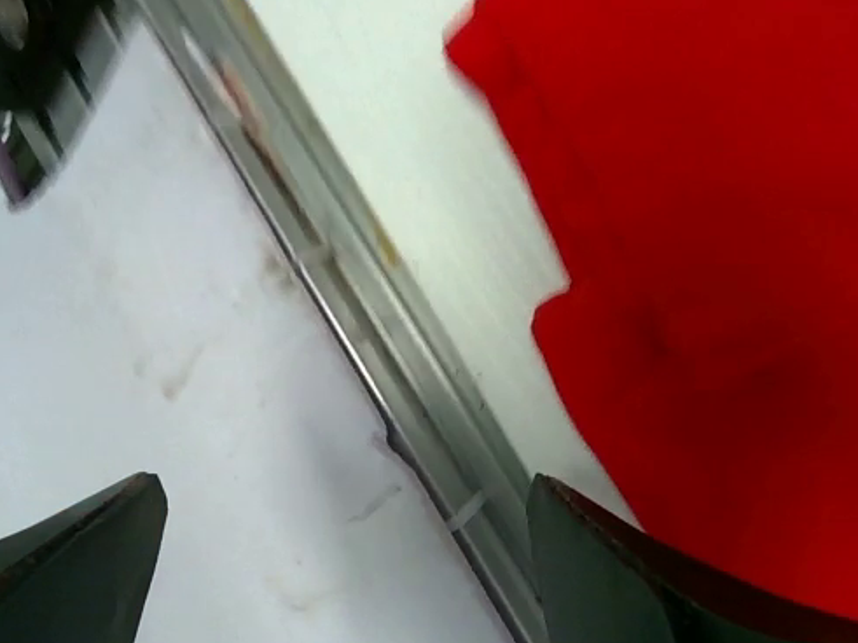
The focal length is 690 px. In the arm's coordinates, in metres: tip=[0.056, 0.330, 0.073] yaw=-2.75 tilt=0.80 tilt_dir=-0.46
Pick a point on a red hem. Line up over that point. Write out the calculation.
Red hem: at (740, 247)
Going straight down, the gripper lands at: (476, 416)
Gap right in the picture ≈ 0.062 m
Gap up in the picture ≈ 0.051 m
Picture right, in the arm's axes = (cos(yaw), sin(yaw)) = (cos(-2.75), sin(-2.75)) = (-0.924, -0.382)
Picture up, in the arm's axes = (-sin(yaw), cos(yaw)) = (0.382, -0.924)
Move = gap right · picture right + gap up · picture up = 0.062 · (-0.924, -0.382) + 0.051 · (0.382, -0.924) = (-0.038, -0.071) m
Goal = tip + move = (0.056, 0.330) + (-0.038, -0.071) = (0.018, 0.259) m
Distance to move = √((-0.038)² + (-0.071)²) = 0.081 m
Lined up before moving (within 0.02 m)? 0.081 ≥ 0.02, so no
